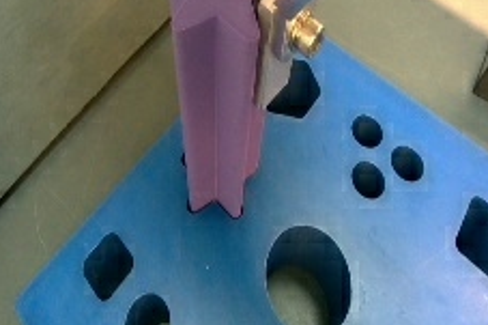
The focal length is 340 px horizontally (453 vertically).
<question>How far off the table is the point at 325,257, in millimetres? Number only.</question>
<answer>35</answer>
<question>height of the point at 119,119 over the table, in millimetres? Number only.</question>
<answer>0</answer>
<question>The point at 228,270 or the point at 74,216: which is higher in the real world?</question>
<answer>point at 228,270</answer>
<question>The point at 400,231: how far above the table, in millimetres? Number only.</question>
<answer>50</answer>
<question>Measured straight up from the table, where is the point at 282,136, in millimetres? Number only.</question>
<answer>49</answer>
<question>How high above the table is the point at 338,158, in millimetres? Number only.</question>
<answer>47</answer>
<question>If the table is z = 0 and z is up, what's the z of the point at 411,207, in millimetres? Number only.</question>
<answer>50</answer>
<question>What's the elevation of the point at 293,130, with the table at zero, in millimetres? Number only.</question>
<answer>48</answer>
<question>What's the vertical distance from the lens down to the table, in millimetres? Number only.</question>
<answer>227</answer>
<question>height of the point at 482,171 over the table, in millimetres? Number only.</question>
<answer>51</answer>
